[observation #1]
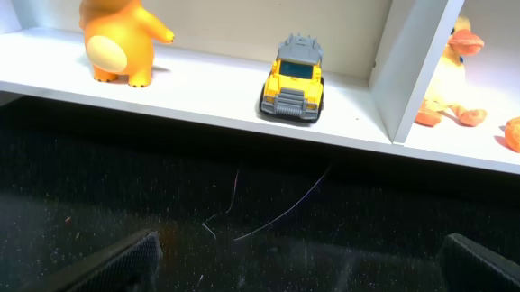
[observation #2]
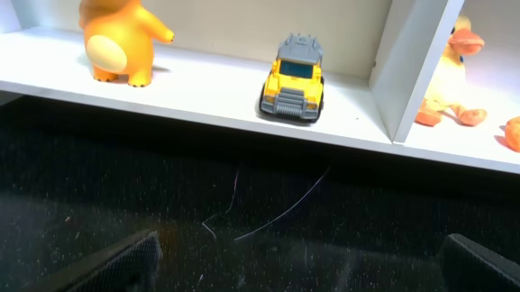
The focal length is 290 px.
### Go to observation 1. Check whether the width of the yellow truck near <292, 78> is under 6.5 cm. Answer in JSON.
{"answer": true}

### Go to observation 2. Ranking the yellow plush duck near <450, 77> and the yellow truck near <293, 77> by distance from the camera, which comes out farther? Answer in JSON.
{"answer": "yellow plush duck"}

